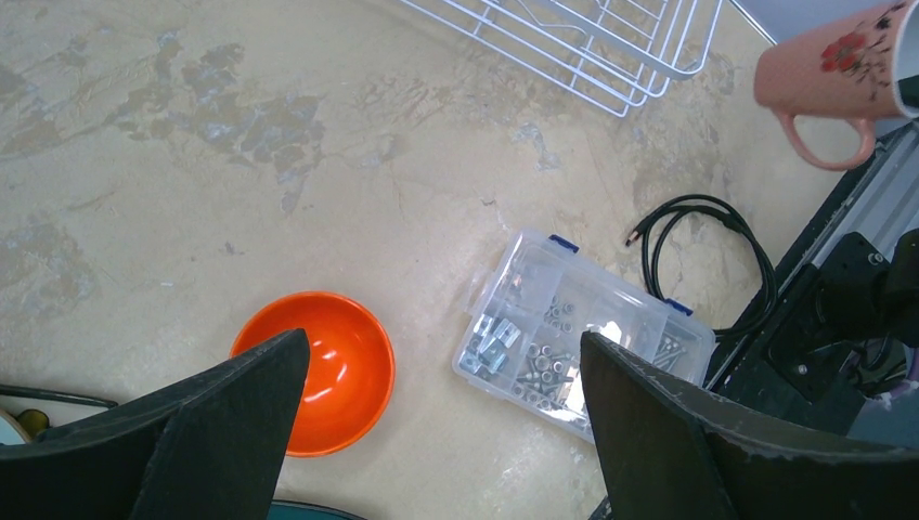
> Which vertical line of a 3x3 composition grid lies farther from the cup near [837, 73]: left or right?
Left.
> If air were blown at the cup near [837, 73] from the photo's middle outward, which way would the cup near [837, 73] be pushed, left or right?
Right.
